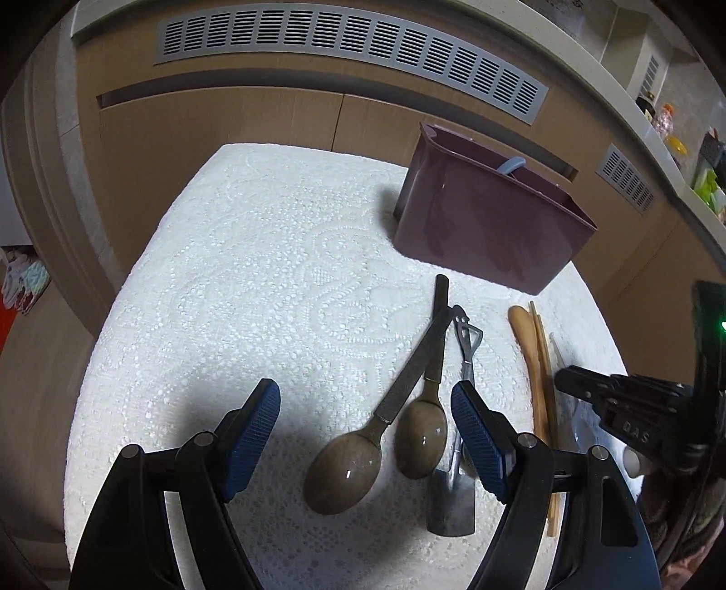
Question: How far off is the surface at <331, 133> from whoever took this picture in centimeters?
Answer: Approximately 34.3 centimeters.

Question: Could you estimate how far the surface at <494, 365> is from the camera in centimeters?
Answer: The surface at <494, 365> sits about 19.5 centimeters away.

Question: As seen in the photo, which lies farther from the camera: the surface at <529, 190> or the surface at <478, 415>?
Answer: I think the surface at <529, 190>.

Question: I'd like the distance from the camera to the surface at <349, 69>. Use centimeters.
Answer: The camera is 26.6 centimeters from the surface at <349, 69>.

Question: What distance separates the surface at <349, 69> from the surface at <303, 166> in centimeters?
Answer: Straight line: 15.3 centimeters.

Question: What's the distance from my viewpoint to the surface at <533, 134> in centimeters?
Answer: 32.6 centimeters or so.

